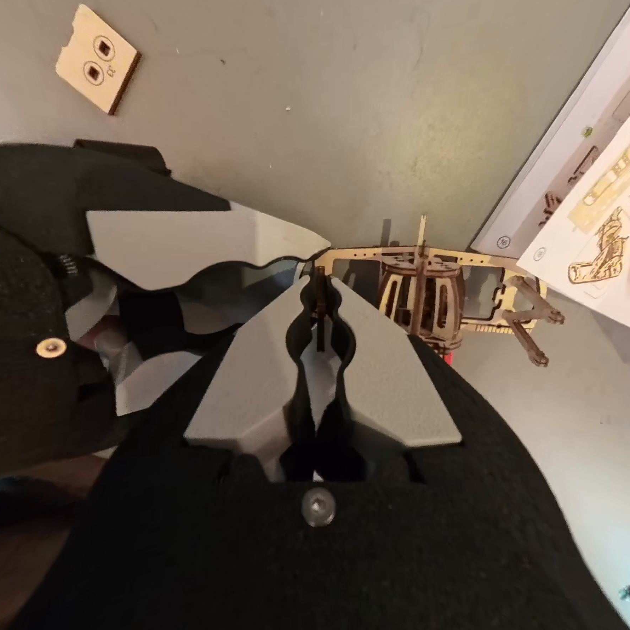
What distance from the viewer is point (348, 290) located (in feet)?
0.39

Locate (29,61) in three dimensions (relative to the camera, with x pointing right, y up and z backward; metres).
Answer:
(-0.123, 0.110, -0.125)

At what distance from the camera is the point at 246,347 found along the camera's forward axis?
3.59 inches

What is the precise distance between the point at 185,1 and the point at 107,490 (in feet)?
0.57

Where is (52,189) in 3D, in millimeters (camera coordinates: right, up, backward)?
(-63, 30, -70)

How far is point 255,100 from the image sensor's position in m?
0.13

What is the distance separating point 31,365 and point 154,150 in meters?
0.07

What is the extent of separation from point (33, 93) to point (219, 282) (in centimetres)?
11.3

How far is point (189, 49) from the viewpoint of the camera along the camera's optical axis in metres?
0.12

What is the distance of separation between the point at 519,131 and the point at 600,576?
0.44 m

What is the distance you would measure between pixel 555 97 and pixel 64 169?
0.19 meters

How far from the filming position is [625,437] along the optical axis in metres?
0.21

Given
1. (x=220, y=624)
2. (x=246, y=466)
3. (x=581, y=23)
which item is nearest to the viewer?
(x=220, y=624)

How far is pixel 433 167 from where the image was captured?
0.456 feet

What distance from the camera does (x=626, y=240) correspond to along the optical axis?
0.14 m

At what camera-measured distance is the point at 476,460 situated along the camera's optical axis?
0.06m

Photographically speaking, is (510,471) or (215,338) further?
(215,338)

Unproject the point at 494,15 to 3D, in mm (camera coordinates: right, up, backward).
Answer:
(75, 126, -115)

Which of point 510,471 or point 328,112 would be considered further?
point 328,112

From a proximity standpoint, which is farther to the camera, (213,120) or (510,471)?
(213,120)

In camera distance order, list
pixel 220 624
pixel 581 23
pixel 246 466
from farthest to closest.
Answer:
pixel 581 23 > pixel 246 466 > pixel 220 624

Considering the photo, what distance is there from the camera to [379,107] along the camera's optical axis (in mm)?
129

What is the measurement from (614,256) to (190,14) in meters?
0.23
